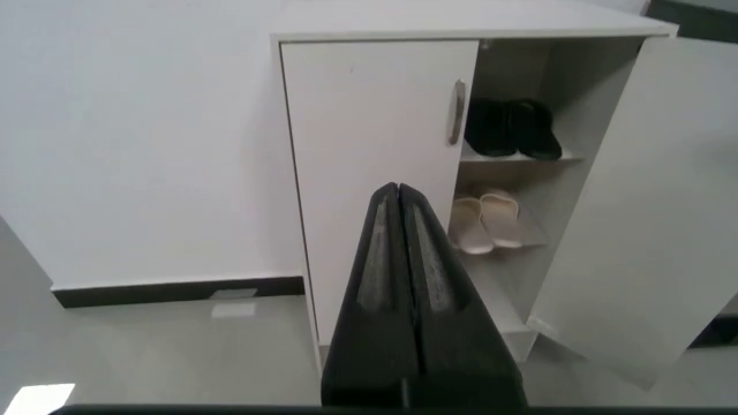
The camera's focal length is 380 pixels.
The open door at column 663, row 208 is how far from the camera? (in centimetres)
52.7 centimeters
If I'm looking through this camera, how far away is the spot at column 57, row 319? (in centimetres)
92.4 centimeters
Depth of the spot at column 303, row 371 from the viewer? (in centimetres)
83.4 centimeters
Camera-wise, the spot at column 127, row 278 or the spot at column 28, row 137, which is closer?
The spot at column 28, row 137
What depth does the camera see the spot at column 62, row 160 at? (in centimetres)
71.7 centimeters
